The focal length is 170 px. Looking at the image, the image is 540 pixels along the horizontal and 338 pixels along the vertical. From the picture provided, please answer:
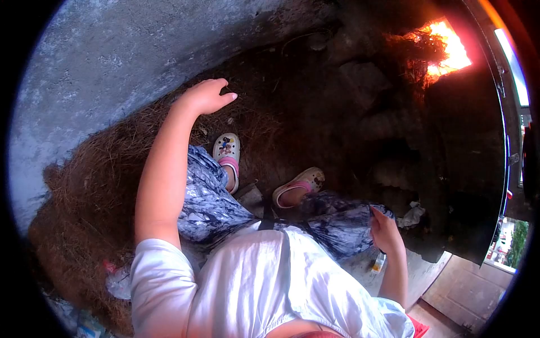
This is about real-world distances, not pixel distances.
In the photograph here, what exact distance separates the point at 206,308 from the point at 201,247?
26.1 centimetres

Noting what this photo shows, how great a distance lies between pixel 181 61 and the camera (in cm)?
51.4

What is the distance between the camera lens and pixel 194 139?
69.5cm

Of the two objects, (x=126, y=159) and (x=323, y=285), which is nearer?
(x=323, y=285)

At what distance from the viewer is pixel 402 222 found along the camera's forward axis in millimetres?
696

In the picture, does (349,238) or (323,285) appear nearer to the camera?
(323,285)

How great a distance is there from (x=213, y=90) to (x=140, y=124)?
1.958ft

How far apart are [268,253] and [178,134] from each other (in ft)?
0.734

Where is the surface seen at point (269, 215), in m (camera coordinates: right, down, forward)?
(-0.010, 0.137, 0.451)

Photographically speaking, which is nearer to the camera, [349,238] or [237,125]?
[349,238]

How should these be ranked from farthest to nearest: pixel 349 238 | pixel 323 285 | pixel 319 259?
pixel 349 238 → pixel 319 259 → pixel 323 285

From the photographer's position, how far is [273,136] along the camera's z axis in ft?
2.294

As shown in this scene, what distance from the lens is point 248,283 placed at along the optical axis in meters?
0.177

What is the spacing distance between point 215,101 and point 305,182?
0.534m

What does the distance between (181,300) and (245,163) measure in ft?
2.123

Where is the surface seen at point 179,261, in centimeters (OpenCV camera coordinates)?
(-12.9, 13.2, 18.3)

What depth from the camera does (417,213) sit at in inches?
25.89

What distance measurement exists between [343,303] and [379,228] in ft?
0.701

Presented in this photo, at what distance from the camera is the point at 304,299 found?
0.592 feet

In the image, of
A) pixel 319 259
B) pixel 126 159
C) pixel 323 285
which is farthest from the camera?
pixel 126 159

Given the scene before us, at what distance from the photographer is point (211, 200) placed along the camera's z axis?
0.351 m

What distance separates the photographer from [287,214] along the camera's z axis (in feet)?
2.481

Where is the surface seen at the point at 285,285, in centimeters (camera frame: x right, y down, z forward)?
(1.6, 16.5, 19.4)
